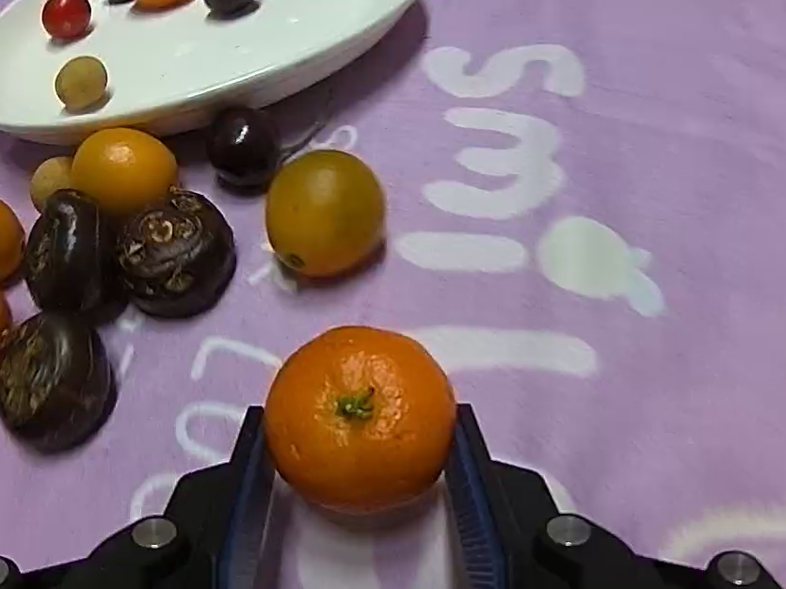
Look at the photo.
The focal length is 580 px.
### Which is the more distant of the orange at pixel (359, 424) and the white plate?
the white plate

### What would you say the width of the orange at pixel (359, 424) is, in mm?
37 millimetres

